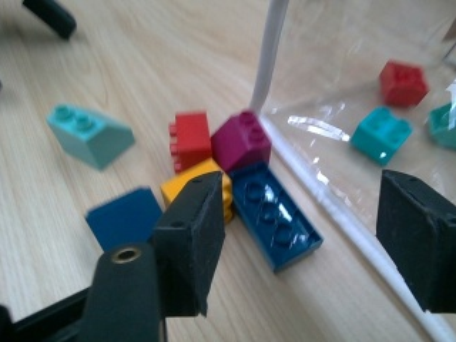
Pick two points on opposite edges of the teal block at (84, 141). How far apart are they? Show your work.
Real size ≈ 3.1 cm
Edges: (77, 157), (99, 113)
Apparent size = √((99 − 77)² + (157 − 113)²) = 49 px
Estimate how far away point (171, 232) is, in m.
0.067
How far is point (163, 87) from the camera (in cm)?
25.4
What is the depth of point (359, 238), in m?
0.180
